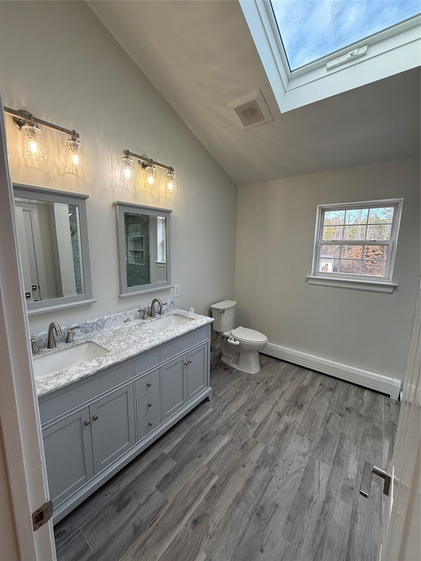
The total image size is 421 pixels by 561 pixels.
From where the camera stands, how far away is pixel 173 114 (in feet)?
6.83

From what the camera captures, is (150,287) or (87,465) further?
(150,287)

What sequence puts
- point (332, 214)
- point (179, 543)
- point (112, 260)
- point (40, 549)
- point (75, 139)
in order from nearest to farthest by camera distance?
point (40, 549)
point (179, 543)
point (75, 139)
point (112, 260)
point (332, 214)

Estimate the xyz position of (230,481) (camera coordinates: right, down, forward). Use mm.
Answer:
(126, 1261, 1435)

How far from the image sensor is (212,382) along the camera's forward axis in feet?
8.08

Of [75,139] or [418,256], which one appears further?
[418,256]

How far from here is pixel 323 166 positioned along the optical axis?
232 cm

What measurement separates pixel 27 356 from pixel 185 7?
197 centimetres

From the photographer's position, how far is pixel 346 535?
119 cm

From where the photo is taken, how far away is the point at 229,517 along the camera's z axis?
1254 millimetres

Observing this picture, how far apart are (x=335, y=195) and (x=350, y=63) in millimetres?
1073

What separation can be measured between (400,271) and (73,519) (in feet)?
9.76

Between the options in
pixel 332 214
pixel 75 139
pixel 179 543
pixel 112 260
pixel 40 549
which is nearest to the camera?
pixel 40 549

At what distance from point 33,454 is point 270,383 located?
7.66ft

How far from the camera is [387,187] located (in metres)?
2.10

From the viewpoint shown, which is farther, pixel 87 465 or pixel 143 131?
pixel 143 131

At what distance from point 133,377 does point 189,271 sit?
1267mm

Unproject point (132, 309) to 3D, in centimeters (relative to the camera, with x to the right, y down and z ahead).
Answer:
(-67, 25, 197)

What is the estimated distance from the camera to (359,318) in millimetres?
2352

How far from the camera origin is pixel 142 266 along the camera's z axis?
2002 millimetres

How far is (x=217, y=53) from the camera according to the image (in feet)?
4.99

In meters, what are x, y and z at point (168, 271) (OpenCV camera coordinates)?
(-0.41, -0.08, 2.22)

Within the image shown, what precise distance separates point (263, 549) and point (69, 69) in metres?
2.90
